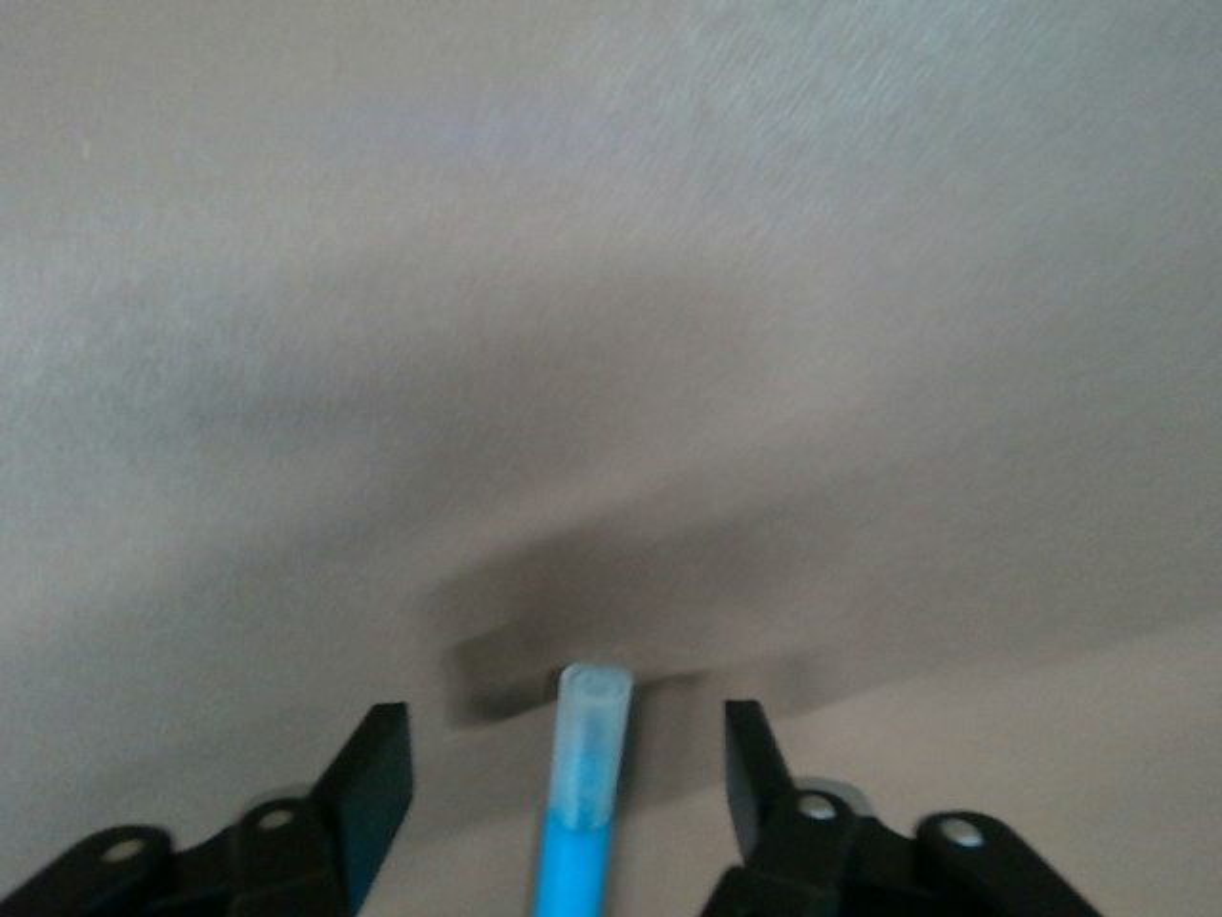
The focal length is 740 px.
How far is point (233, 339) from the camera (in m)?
0.144
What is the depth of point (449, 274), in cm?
14.1
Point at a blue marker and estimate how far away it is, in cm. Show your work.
Location: (592, 717)
Edges: (550, 788), (613, 795)
Size in the image = √((613 − 550)² + (795 − 788)²) = 63 px
Actual size ≈ 1.4 cm
Distance from the camera = focal length × actual size / size in the image = 740 × 1.4 / 63 = 16.4 cm
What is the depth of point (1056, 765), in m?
0.178
